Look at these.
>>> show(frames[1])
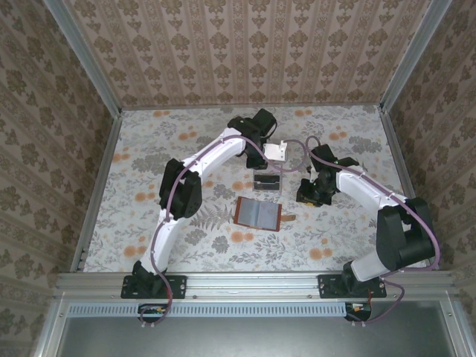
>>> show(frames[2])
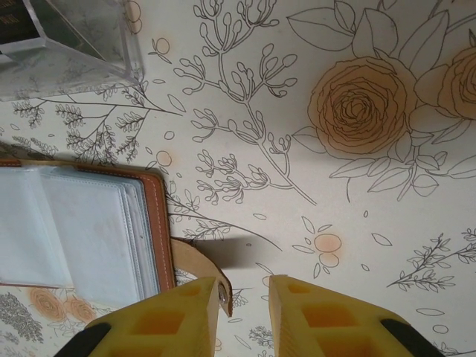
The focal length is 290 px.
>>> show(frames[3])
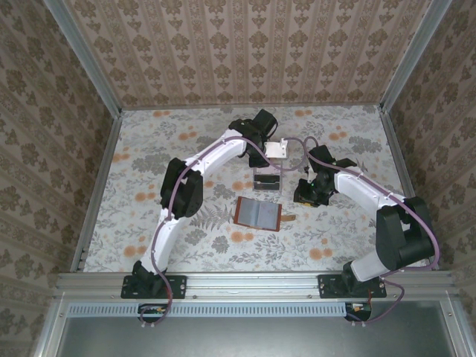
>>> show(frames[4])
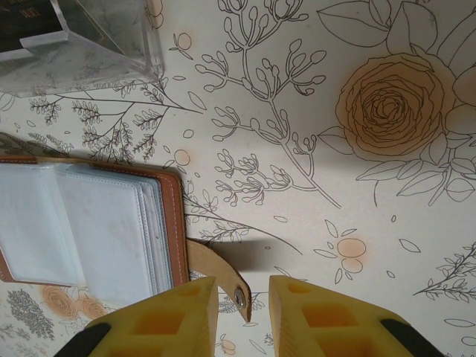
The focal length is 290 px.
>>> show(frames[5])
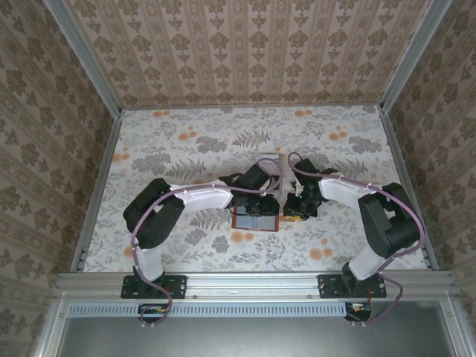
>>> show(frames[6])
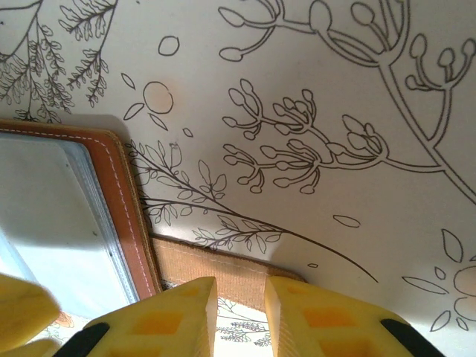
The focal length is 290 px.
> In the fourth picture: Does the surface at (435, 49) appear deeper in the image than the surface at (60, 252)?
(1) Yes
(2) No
(2) No
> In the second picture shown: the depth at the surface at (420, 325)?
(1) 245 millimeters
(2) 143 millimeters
(2) 143 millimeters
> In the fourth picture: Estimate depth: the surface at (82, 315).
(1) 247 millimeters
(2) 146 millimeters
(1) 247 millimeters
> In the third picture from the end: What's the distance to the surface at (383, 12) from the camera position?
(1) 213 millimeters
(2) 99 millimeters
(2) 99 millimeters
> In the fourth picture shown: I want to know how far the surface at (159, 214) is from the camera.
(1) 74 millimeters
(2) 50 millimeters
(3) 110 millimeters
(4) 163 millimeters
(4) 163 millimeters
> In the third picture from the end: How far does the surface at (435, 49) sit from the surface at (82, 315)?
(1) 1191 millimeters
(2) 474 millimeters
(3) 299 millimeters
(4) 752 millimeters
(3) 299 millimeters
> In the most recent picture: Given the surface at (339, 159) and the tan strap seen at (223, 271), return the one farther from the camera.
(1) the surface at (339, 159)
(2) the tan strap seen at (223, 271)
(2) the tan strap seen at (223, 271)
